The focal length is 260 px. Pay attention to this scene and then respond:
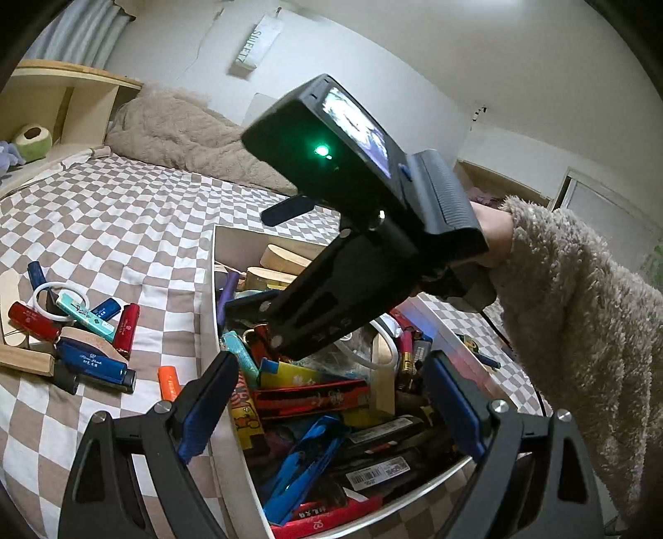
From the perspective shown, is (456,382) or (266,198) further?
(266,198)

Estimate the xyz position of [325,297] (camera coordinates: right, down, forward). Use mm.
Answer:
(-1, 6, 127)

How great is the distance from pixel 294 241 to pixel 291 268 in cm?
5.0

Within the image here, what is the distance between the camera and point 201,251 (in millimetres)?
423

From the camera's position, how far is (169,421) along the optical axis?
61mm

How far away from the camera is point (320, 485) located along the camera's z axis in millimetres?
111

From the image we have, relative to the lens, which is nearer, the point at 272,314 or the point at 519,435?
the point at 519,435

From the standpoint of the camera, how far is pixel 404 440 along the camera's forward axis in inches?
6.00

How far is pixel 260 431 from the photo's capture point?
4.85 inches

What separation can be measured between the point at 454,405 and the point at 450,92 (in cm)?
188.3

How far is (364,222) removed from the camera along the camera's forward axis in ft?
0.321

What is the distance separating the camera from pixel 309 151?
0.077 m

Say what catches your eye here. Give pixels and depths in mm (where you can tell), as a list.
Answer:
- white container (208,314)
- beige blanket (181,136): 710 mm

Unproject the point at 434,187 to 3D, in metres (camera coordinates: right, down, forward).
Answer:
(0.056, -0.051, 0.120)

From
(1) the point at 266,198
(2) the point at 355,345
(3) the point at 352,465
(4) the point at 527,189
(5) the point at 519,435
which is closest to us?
(5) the point at 519,435

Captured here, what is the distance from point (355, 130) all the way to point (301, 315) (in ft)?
0.300

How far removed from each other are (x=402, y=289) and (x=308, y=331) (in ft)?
0.163

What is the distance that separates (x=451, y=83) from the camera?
44.84 inches
